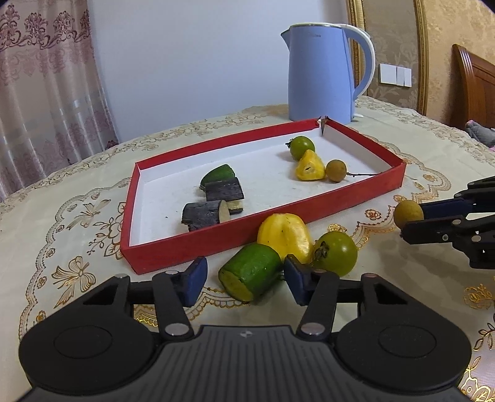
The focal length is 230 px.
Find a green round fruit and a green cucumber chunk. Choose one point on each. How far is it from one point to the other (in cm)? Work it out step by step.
Green round fruit: at (336, 254), depth ≈ 15.1 cm
Green cucumber chunk: at (251, 272), depth ≈ 14.6 cm
Gap in the image plane ≈ 6.1 cm
Depth gap = 15.1 − 14.6 = 0.5 cm
Distance = √(gap in the image plane² + depth gap²) = √(6.1² + 0.5²) = 6.1 cm
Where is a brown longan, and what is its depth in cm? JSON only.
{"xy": [407, 213], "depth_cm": 15.7}
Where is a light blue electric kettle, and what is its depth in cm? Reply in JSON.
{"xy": [322, 70], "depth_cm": 39.8}
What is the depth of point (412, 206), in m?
0.156
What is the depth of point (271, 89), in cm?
100.7
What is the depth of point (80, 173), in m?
0.413
